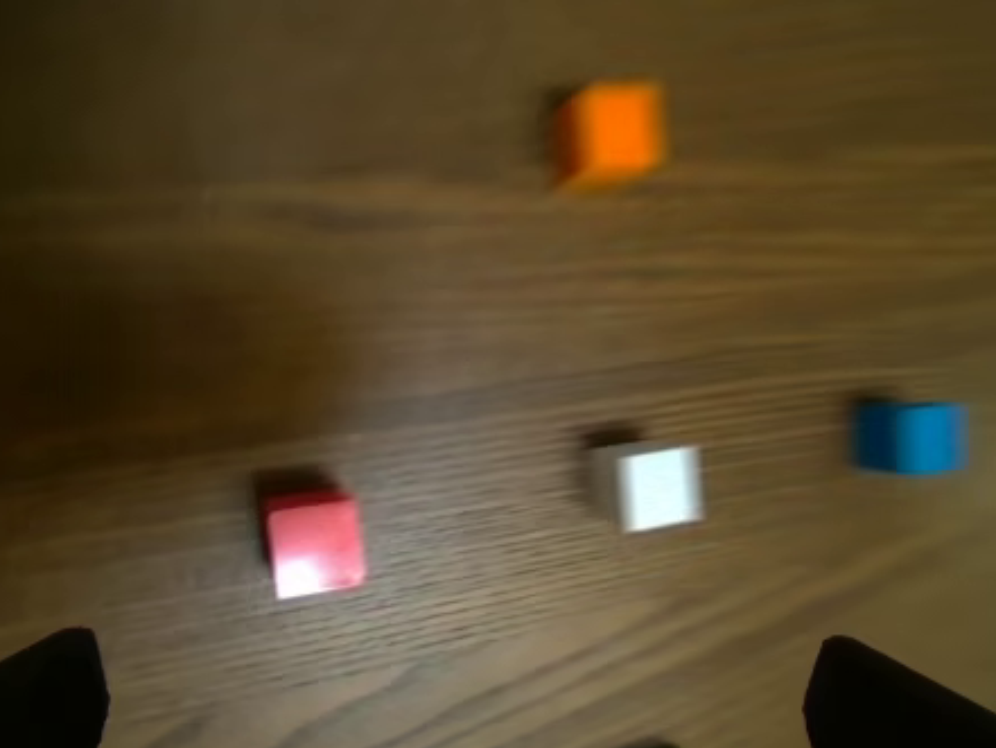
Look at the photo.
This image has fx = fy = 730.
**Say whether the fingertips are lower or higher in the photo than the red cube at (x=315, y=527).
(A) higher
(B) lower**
B

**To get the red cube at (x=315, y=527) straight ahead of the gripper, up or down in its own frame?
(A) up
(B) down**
B

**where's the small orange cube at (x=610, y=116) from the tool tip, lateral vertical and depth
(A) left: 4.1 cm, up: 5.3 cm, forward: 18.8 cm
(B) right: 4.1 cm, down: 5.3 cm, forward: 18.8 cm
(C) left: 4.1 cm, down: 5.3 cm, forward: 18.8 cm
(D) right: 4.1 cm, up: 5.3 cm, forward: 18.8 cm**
D

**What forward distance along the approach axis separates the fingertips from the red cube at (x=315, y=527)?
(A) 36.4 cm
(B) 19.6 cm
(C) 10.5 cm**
C

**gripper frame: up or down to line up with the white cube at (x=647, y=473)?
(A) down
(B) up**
A

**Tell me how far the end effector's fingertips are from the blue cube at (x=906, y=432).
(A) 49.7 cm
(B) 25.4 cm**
B

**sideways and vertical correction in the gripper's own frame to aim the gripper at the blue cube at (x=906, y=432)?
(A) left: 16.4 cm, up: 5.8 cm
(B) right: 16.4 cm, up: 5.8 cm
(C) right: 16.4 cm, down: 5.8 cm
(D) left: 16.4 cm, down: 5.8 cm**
C

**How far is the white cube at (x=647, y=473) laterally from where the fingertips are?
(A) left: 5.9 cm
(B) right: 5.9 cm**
B

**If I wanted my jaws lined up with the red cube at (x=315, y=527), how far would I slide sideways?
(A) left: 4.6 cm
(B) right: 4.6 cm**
A

